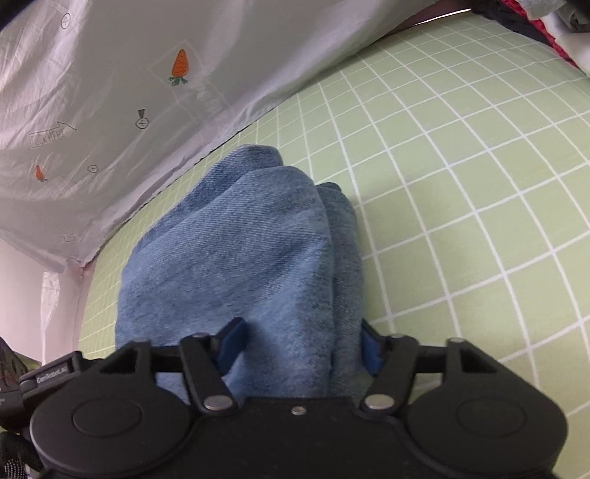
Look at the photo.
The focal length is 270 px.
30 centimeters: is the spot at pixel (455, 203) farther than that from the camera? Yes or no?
no
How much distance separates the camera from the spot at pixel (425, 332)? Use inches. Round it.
Approximately 7 inches.
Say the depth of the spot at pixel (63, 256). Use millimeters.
745 millimeters or so.
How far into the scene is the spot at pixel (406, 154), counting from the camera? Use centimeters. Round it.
25 centimeters, roughly.
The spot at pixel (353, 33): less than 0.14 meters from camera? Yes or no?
no
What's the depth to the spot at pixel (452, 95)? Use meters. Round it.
Roughly 0.25 meters.
